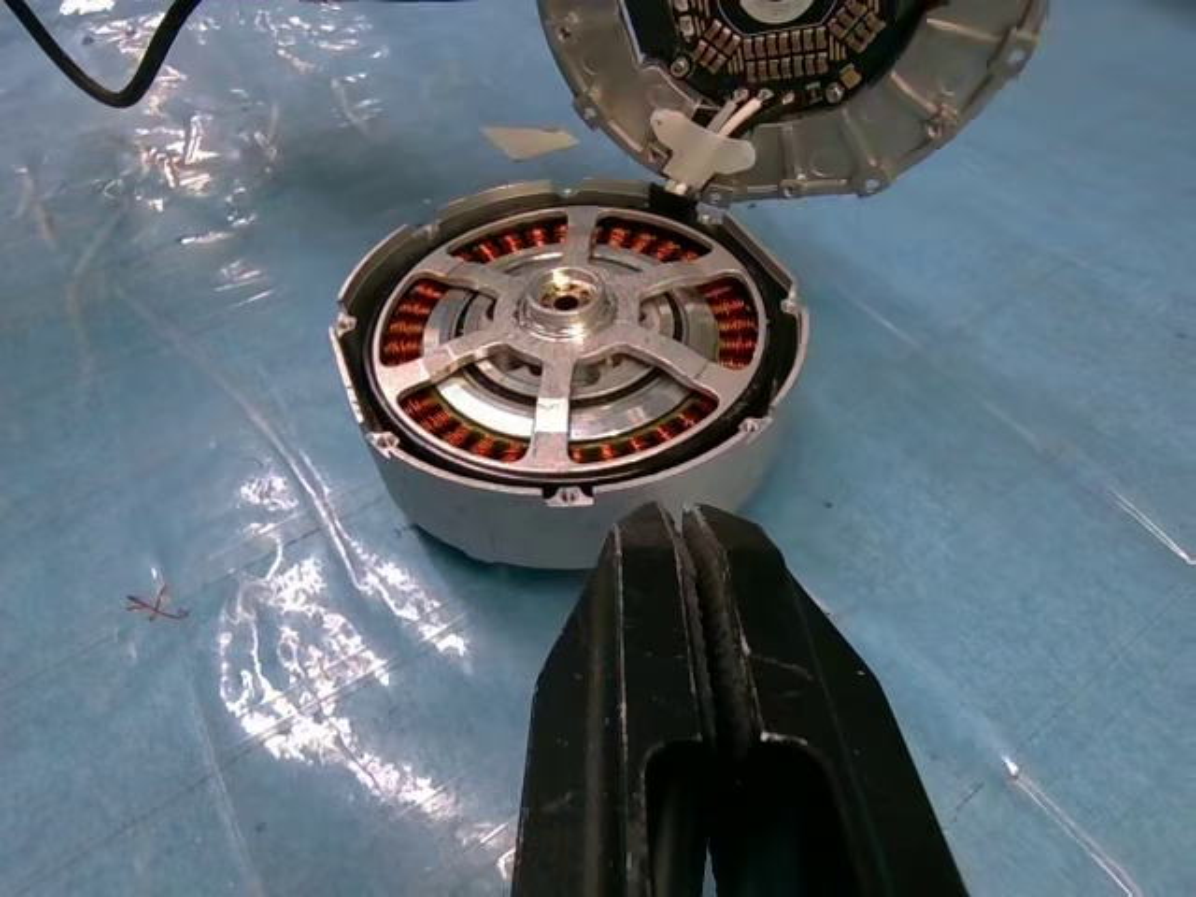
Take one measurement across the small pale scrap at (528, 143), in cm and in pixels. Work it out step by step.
True size ≈ 2.8 cm
Edge pixels: (491, 142), (574, 145)
Apparent size = sqrt((574 - 491)^2 + (145 - 142)^2) = 83 px
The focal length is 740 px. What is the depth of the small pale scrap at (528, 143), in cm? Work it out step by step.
Depth = focal length * true size / apparent size = 740 * 2.8 / 83 = 25.0 cm
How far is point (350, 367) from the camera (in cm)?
14.2
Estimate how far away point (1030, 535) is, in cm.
15.1
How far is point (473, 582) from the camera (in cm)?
14.7
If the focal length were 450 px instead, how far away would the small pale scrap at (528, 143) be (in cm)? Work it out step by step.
Depth = focal length * true size / apparent size = 450 * 2.8 / 83 = 15.2 cm
